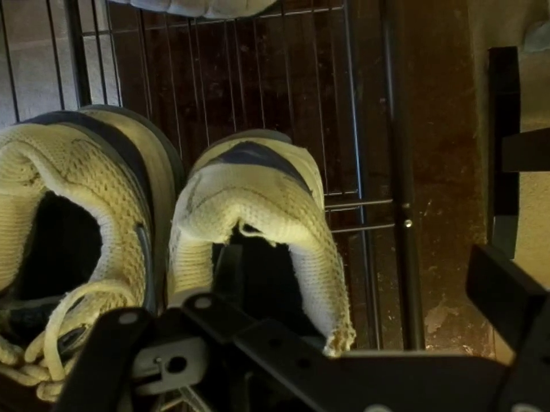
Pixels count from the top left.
The range from the camera to the surface at [293, 301] is 8.2in.
The camera sees the surface at [501, 393] at a depth of 2.9in.
The camera's distance to the surface at [89, 182] comes out to 7.3in.
The distance between the lens and the surface at [155, 103] is 23.6in.
